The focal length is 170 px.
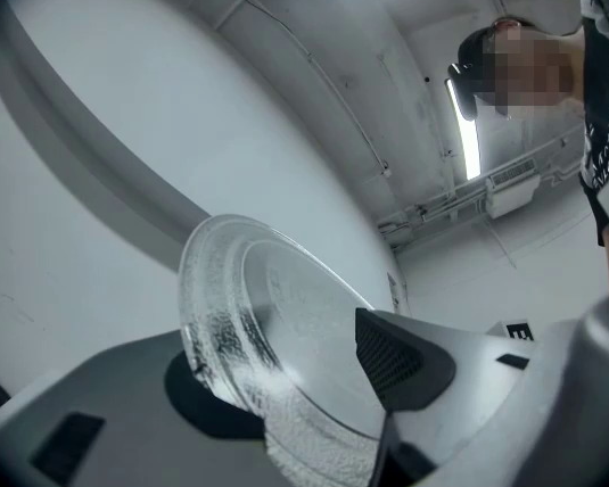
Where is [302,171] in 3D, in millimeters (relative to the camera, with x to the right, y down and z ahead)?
(-18, -505, 1132)

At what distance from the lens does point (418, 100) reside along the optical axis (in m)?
1.323

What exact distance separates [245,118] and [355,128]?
131.0 cm

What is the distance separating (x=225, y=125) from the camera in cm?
66.4

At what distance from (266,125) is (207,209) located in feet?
2.689

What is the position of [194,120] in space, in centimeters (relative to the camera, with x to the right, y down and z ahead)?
(-45.4, -48.9, 52.5)

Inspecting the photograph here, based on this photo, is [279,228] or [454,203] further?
[454,203]

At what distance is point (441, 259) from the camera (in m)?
2.404

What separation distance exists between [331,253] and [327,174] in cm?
86.8

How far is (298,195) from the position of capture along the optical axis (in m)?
0.973

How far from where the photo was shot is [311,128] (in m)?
1.637

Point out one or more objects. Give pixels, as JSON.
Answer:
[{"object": "plate", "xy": [245, 314]}]

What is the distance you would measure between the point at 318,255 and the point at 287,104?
1.621 m

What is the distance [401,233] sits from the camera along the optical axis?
270.3cm

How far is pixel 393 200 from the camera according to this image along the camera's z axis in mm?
2239

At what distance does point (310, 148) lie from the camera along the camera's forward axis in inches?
56.81

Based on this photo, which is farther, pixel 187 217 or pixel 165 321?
pixel 187 217

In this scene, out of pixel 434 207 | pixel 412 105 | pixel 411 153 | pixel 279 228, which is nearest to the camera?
pixel 279 228
